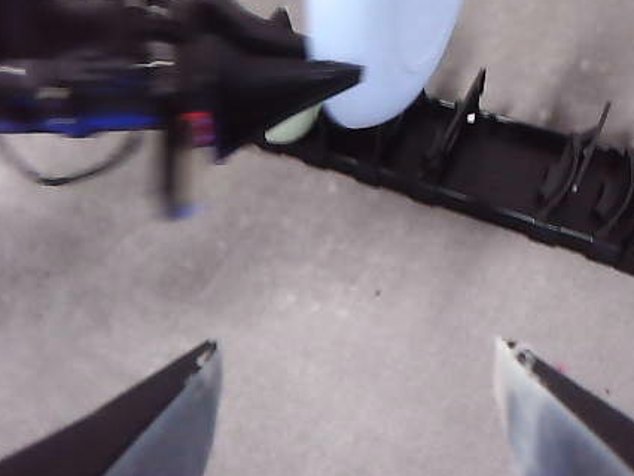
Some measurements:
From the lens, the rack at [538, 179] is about 60 centimeters away.
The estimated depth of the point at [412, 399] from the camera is 51 centimeters.
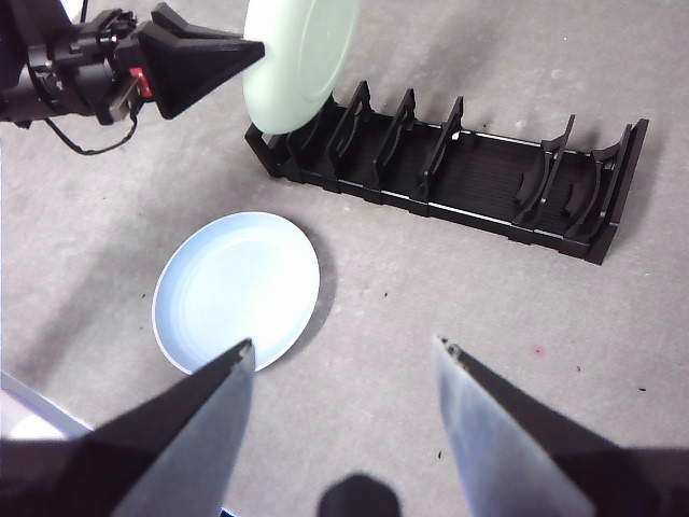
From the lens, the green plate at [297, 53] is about 38 centimeters away.
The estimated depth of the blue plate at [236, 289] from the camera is 57 centimeters.
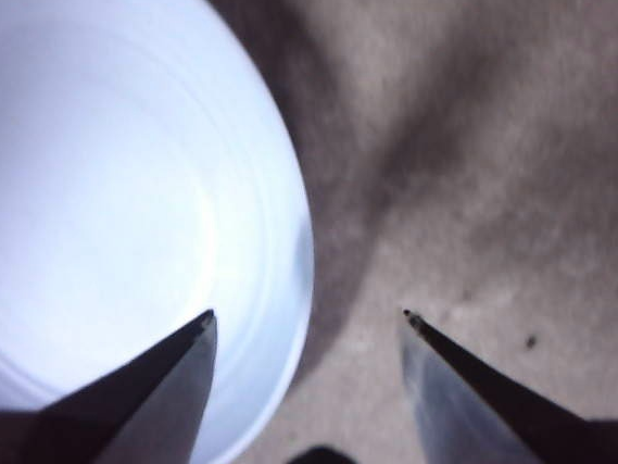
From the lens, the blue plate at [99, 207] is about 18 centimeters away.
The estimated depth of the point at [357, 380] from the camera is 18 centimeters.
